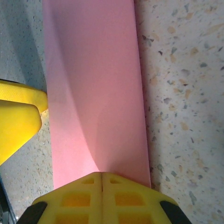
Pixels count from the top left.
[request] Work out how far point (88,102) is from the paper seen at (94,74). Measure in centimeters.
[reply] 1.7 cm.
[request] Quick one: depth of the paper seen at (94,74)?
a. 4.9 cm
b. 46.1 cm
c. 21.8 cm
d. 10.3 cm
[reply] d.
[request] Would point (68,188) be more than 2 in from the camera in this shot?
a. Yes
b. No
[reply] a.
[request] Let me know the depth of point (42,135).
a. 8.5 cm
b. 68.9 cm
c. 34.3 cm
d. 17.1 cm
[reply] d.
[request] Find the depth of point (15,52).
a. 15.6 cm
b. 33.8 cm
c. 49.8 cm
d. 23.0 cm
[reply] d.
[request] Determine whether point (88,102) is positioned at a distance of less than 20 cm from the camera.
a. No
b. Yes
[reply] b.
